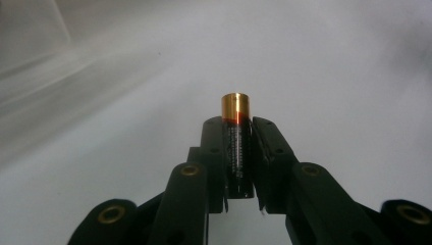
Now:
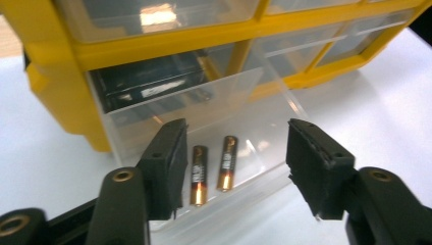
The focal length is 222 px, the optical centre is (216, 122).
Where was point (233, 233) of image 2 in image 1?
[34, 142]
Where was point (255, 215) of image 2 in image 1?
[74, 115]
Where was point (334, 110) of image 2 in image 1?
out of view
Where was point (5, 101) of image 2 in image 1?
out of view
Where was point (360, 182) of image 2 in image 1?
on the gripper
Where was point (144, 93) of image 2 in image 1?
out of view
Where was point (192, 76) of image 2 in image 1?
out of view
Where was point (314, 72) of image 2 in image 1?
out of view
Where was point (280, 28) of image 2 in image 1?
out of view
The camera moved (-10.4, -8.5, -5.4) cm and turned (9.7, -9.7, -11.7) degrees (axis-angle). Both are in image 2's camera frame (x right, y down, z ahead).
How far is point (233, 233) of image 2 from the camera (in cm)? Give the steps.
Match in image 1: (34, 142)
Lens distortion: small
With the camera's turn undone = (34, 142) rotated by (-9.7, 9.7, 11.7) degrees = (84, 146)
Disparity in x = 84 − 233 = -149 px
Pixels from centre = 84 − 216 = -132 px
Depth = (focal length × move right − pixels from centre × move ahead) / disparity = (222 × (-10.4) − (-132) × (-5.4)) / (-149) = (-2308.8 − 712.8) / (-149) = -3021.6 / (-149) = 20.3 cm
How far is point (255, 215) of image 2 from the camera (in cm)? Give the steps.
Match in image 1: (74, 115)
Lens distortion: small
With the camera's turn undone = (74, 115) rotated by (-9.7, 9.7, 11.7) degrees = (122, 129)
Disparity in x = 122 − 255 = -133 px
Pixels from centre = 122 − 216 = -94 px
Depth = (focal length × move right − pixels from centre × move ahead) / disparity = (222 × (-10.4) − (-94) × (-5.4)) / (-133) = (-2308.8 − 507.6) / (-133) = -2816.4 / (-133) = 21.2 cm
